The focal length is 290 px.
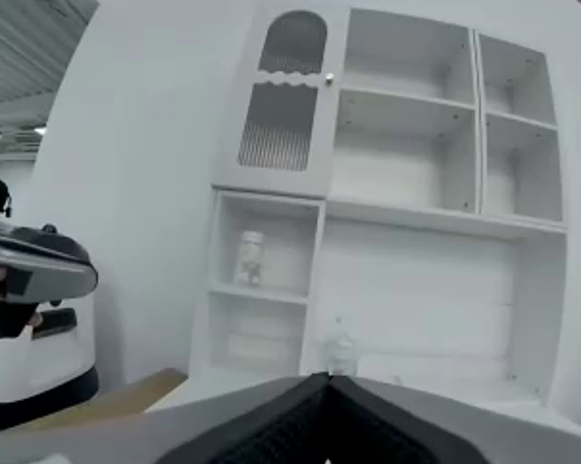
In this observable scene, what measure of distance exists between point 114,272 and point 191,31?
103.2 cm

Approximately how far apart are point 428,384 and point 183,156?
3.612 feet

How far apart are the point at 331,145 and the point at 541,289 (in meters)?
0.74

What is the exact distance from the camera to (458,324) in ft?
2.65

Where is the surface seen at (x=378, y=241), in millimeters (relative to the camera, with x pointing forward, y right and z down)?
(883, 275, 30)

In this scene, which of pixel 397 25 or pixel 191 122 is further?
pixel 191 122

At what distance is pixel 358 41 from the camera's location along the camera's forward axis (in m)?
0.87

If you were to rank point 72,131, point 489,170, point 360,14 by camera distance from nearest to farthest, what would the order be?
point 360,14 < point 489,170 < point 72,131

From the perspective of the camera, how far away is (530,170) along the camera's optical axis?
73.7 centimetres

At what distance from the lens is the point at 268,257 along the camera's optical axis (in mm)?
927

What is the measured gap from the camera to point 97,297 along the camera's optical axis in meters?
1.01

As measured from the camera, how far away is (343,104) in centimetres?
79.3

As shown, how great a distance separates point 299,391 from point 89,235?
1247 millimetres

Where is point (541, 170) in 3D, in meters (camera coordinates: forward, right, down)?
(0.678, 0.752, -0.193)

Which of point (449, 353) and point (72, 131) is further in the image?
point (72, 131)

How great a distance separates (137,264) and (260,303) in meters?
0.47

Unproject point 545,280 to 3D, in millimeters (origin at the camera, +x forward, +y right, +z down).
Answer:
(643, 728, 140)

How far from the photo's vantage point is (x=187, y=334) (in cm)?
93.6

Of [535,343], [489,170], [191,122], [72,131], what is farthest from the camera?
[72,131]

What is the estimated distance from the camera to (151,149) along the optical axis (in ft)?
3.44

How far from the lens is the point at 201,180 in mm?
997

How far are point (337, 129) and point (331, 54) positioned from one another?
26.9cm

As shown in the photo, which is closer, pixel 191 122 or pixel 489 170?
pixel 489 170
